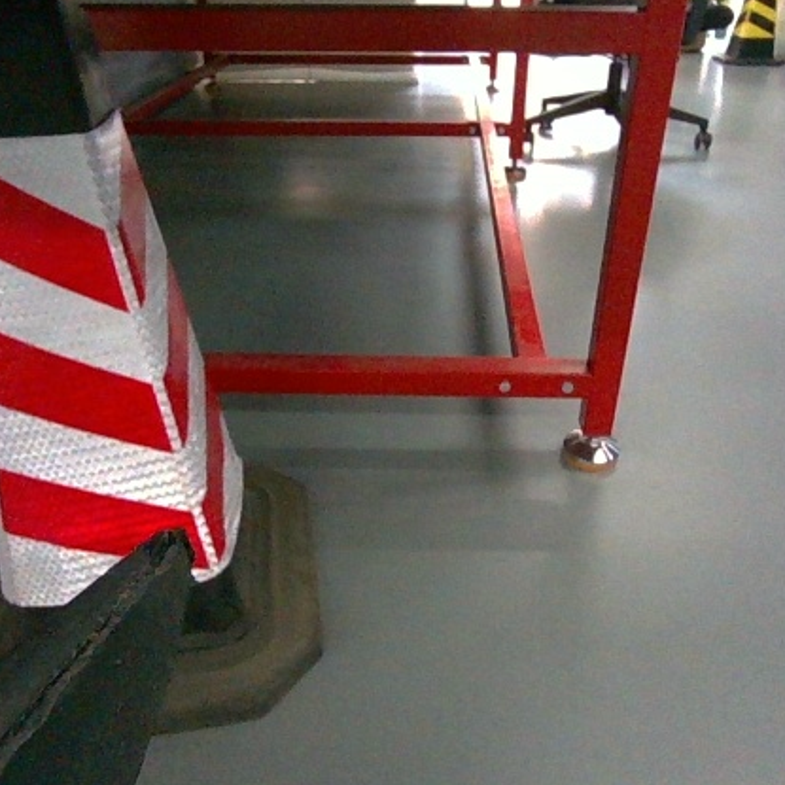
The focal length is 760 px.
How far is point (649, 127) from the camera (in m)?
0.819
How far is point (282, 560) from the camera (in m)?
0.865
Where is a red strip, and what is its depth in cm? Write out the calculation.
Location: (14, 226)
Opposite edges: (19, 267), (50, 207)
Size in pixels = sqrt((50 - 19)^2 + (267 - 207)^2) = 68 px
Real size ≈ 5.4 cm
Depth = focal length * real size / size in pixels = 760 * 5.4 / 68 = 60.4 cm
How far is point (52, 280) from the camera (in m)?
0.591
